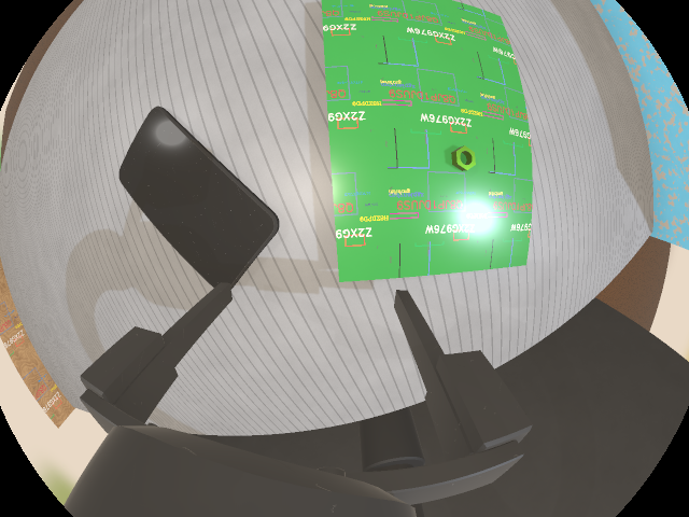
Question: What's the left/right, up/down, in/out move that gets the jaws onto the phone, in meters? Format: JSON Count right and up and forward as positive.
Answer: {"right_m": -0.081, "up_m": 0.060, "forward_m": 0.014}

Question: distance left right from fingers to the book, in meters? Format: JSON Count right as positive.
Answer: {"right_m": 0.058}

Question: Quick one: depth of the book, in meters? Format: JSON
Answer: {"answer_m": 0.115}

